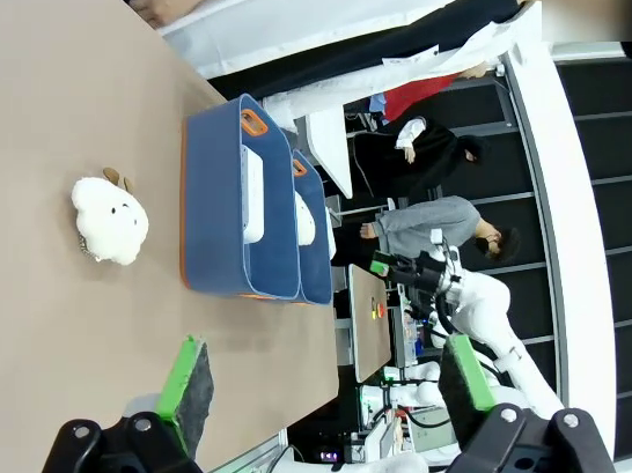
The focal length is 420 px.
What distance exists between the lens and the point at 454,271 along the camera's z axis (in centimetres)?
93.7

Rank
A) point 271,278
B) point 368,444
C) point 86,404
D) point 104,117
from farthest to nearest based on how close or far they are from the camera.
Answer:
point 368,444 → point 271,278 → point 104,117 → point 86,404

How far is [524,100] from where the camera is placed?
14.850ft

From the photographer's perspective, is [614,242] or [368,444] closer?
[368,444]

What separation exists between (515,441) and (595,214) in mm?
5105

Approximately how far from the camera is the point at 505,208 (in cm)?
465.9

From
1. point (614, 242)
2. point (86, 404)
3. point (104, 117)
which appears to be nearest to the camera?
point (86, 404)

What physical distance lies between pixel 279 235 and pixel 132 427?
0.600 m

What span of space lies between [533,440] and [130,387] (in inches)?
15.83

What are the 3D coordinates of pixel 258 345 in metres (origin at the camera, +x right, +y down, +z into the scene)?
(-0.098, 0.188, 0.703)

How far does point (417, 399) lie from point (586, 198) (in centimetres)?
357.6

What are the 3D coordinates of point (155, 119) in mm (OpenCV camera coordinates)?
(-207, -151, 502)

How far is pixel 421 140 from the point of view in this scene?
9.879ft

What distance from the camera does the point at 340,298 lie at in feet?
7.827

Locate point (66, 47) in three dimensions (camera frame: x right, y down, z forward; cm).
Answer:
(-25.7, -19.5, 34.9)

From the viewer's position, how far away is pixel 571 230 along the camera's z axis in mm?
4161

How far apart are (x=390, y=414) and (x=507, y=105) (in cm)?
409.5

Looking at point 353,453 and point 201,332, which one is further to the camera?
point 353,453

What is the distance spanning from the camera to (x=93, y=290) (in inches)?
14.28

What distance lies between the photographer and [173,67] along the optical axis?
553mm

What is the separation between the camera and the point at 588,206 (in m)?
4.116

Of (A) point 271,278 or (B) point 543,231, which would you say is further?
(B) point 543,231

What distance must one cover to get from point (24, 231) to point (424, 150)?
116.37 inches
